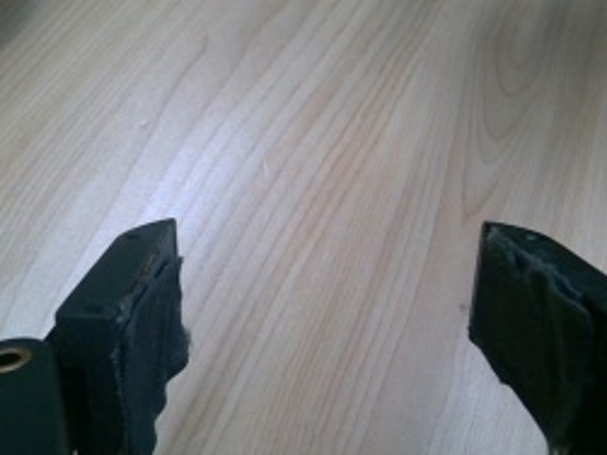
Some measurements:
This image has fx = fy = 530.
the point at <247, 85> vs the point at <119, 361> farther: the point at <247, 85>
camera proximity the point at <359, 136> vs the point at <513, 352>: the point at <513, 352>
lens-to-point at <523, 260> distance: 9 cm
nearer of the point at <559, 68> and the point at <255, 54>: the point at <255, 54>
